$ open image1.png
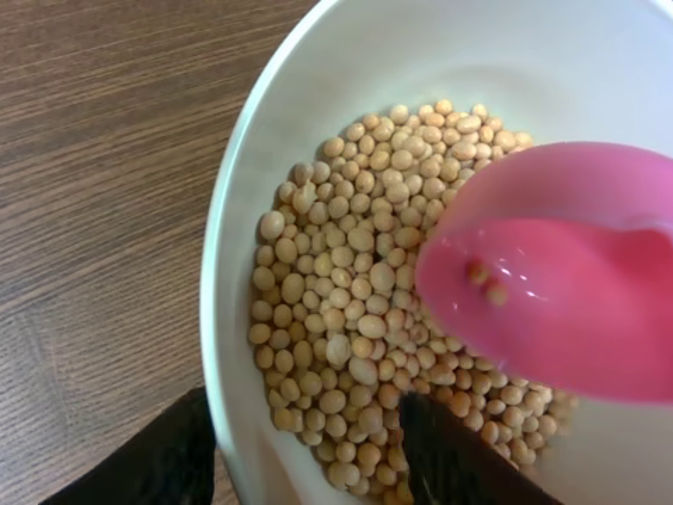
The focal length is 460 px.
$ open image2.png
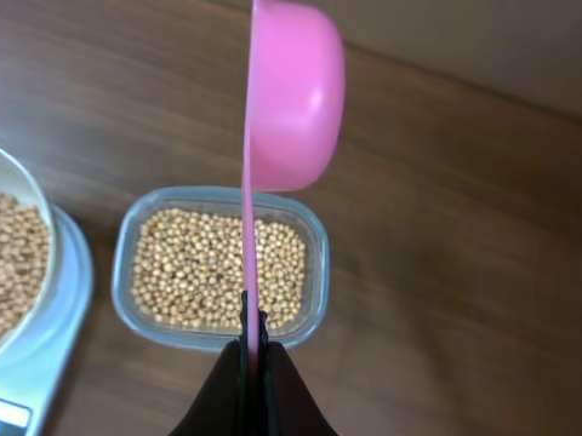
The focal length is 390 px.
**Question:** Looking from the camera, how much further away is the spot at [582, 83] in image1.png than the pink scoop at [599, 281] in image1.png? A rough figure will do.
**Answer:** Roughly 3 centimetres.

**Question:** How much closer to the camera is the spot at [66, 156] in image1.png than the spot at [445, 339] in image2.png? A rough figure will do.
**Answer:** 22 centimetres.

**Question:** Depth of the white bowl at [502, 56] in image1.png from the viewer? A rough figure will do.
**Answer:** Roughly 14 centimetres.

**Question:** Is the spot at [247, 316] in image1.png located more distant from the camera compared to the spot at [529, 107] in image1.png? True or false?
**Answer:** False.

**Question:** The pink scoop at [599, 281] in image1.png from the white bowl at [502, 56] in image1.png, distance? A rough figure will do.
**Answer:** Roughly 7 centimetres.

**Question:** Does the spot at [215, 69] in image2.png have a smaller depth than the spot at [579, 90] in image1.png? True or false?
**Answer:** False.

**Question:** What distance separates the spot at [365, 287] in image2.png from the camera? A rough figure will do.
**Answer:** Roughly 38 centimetres.

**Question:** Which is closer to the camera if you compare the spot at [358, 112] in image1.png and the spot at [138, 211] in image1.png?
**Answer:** The spot at [358, 112] in image1.png.

